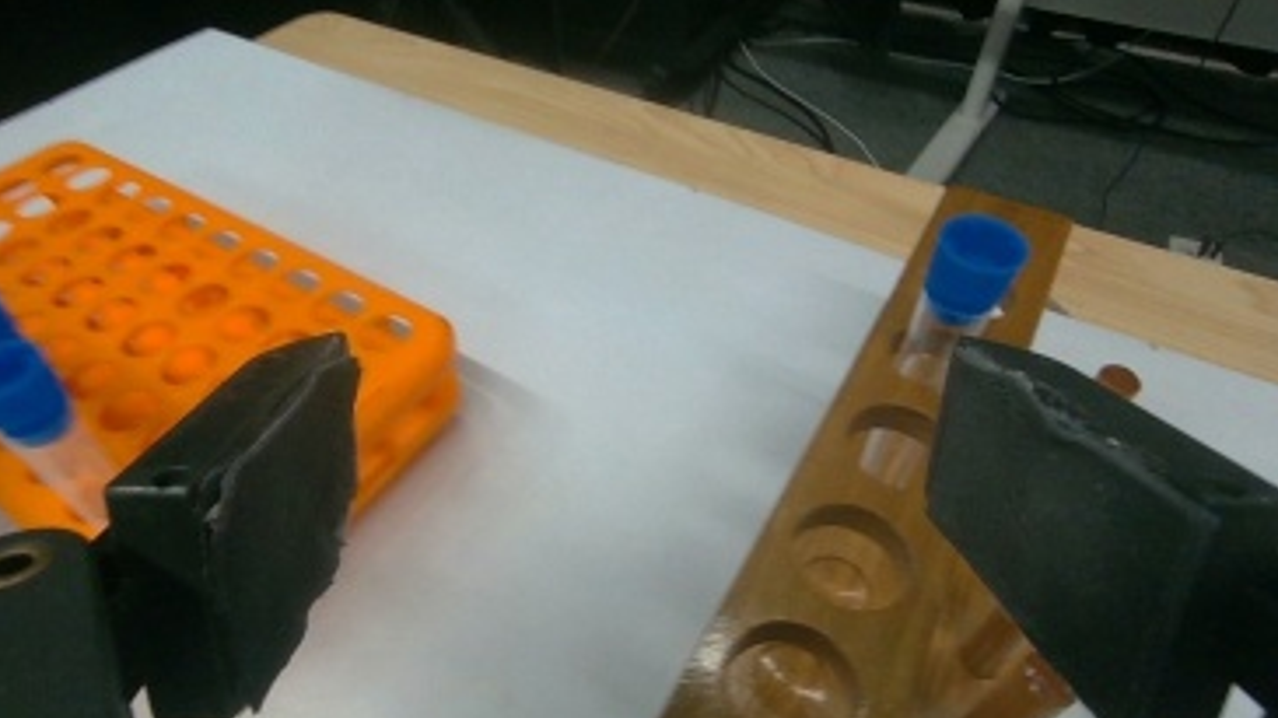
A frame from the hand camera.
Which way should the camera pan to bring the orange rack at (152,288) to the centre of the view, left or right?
left
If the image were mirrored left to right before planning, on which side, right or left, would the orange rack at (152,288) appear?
right
